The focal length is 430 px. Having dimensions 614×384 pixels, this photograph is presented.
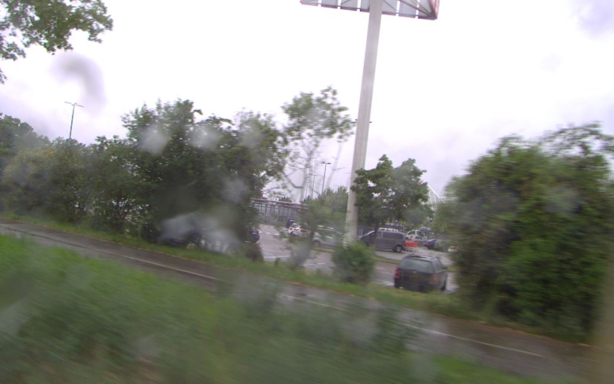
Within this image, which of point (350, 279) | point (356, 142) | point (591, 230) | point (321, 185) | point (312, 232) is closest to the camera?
point (591, 230)

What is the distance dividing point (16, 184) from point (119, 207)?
18.6ft

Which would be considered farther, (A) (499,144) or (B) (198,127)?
(B) (198,127)

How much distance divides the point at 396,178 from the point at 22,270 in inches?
1024

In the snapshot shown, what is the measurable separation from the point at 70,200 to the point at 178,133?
8.27 meters

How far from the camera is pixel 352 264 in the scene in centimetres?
1173

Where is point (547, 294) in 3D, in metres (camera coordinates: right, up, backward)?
(4.58, -1.90, -8.53)

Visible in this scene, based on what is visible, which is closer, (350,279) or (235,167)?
(350,279)

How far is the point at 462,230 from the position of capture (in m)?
9.66

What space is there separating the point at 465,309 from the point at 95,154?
14.3m

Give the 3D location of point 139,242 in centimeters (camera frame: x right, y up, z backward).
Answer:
(-553, -158, -1373)

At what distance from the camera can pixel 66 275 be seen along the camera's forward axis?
224 inches

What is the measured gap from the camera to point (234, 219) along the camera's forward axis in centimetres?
1608

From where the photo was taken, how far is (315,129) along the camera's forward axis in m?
12.4

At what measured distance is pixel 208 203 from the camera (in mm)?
14616

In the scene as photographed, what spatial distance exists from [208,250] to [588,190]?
10269mm

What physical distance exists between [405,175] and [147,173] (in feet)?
65.8

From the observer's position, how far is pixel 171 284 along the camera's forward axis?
6.72 m

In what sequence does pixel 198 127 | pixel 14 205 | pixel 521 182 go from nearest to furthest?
pixel 521 182 → pixel 198 127 → pixel 14 205

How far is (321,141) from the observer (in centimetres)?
1208

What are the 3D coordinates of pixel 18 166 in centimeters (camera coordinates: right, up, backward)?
(-1293, 112, -1852)

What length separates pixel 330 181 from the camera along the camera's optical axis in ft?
43.9

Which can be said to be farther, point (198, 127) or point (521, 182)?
point (198, 127)
